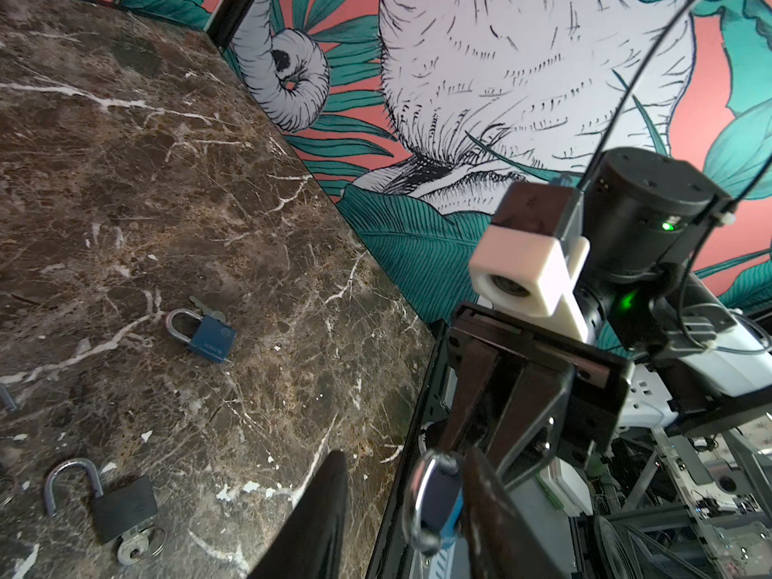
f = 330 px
Would pushing the blue padlock seen at (214,336) toward the gripper mean moving it rightward in the camera's view?
A: no B: yes
B: yes
From the camera's view, which side of the black padlock seen at (121,509), right or left, is nearer to the gripper?
A: right B: left
A: right
After a quarter turn clockwise of the image, which of the blue padlock seen at (214,336) or the black padlock seen at (121,509) lies closer to the right edge?
A: the blue padlock B: the black padlock
A: the blue padlock
